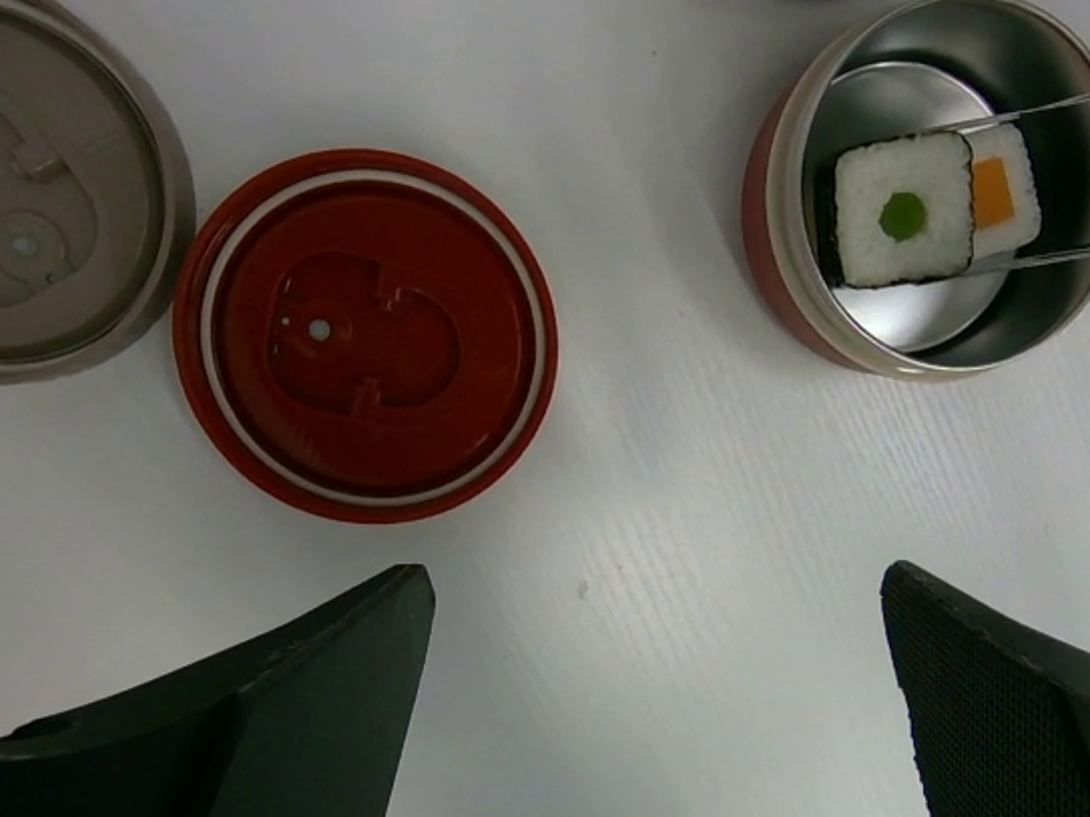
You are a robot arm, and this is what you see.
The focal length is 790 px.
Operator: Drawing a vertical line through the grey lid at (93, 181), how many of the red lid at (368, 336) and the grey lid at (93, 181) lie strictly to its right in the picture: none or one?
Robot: One
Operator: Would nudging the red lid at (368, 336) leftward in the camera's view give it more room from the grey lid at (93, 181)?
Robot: No
